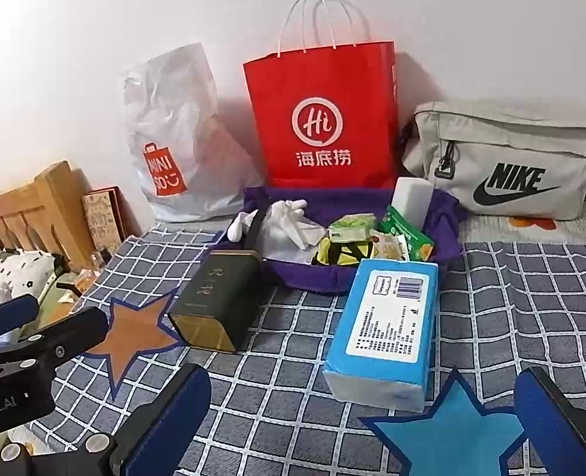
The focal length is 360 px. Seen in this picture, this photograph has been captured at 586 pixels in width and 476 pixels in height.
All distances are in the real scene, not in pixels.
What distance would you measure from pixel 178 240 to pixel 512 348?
0.57m

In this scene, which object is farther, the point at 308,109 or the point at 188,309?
the point at 308,109

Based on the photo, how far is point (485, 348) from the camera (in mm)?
326

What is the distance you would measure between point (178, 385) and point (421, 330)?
0.852 feet

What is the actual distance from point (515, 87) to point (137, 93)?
25.93 inches

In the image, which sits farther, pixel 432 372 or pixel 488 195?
pixel 488 195

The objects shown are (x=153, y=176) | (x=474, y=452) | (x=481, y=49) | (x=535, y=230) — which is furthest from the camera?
(x=153, y=176)

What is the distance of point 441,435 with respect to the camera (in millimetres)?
262

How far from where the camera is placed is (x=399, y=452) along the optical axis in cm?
26.1

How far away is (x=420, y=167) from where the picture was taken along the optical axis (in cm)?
56.8

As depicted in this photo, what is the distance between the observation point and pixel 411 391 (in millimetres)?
272

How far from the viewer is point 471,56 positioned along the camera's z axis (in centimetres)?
51.9

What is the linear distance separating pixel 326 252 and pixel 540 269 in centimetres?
29.4

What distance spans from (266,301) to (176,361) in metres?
0.14

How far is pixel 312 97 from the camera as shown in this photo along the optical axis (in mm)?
543

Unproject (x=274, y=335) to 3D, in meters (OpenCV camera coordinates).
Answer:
(-0.023, 0.113, 0.412)

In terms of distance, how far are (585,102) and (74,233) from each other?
1.34 meters

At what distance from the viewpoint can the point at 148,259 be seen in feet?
2.03

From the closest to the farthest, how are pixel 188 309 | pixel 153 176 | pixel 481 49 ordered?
pixel 188 309, pixel 481 49, pixel 153 176

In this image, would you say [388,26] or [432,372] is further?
[388,26]

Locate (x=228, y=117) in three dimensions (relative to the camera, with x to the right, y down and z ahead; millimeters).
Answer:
(-146, -259, 743)

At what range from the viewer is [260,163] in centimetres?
69.7

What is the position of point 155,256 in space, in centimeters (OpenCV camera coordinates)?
(-25.4, 2.9, 62.5)
